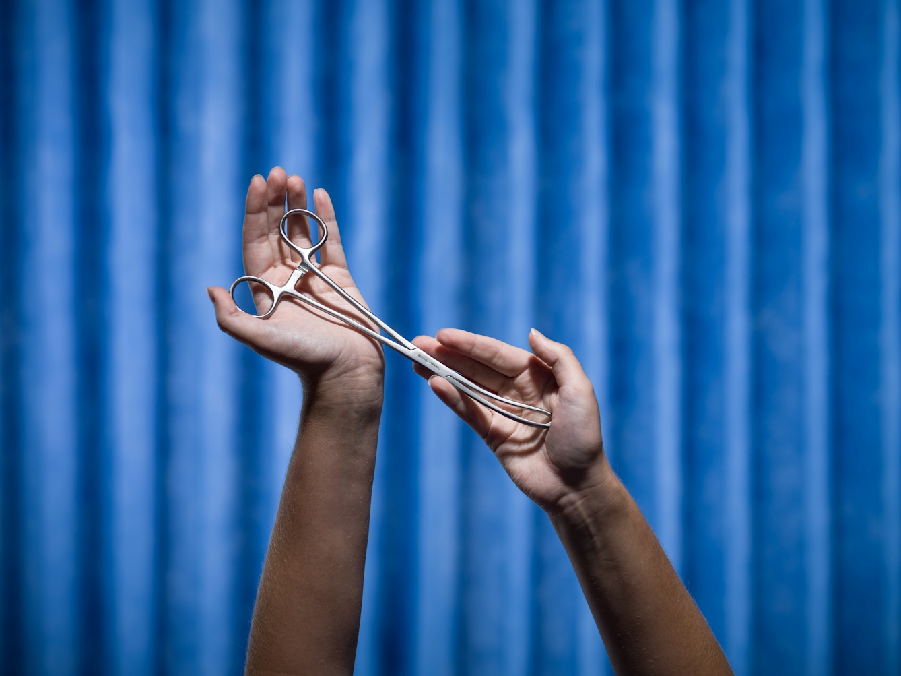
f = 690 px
1. Report the point-to-point distance between the spot at pixel <29, 429> and the stainless steel forceps at <361, 328>.
37.2 cm.
2. Does the spot at pixel <620, 182> lie farther from the camera than the stainless steel forceps at <361, 328>?
Yes.
3. How far is the spot at pixel <279, 120> from where the picture was taken?
64.5 cm.
4. What's the camera's distance to the spot at pixel <547, 17>?
68.0 cm.
5. distance camera the spot at pixel <29, 429>
64.2 cm.
6. What's the straight distance from the spot at pixel <279, 120> over to the spot at pixel <620, 182>?
34.0 cm.
